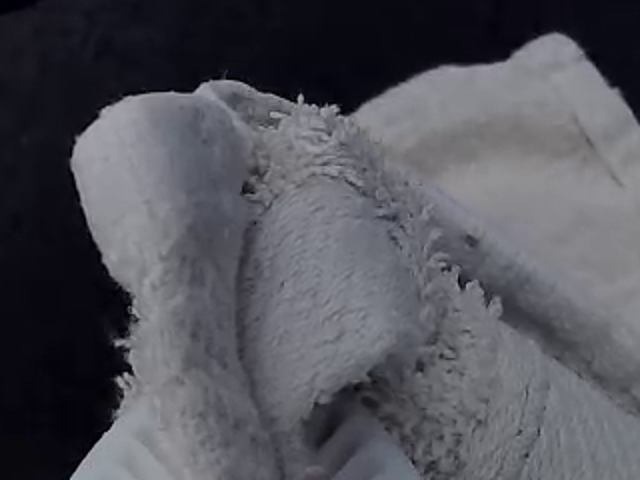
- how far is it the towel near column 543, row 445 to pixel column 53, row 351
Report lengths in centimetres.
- 15.4 centimetres
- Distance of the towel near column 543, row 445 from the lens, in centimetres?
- 15.3 centimetres
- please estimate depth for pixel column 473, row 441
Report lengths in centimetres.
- 15.3 centimetres
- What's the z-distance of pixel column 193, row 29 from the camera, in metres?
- 0.296 metres
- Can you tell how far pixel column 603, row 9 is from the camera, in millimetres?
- 238 millimetres
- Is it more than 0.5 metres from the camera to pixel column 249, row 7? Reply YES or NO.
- NO
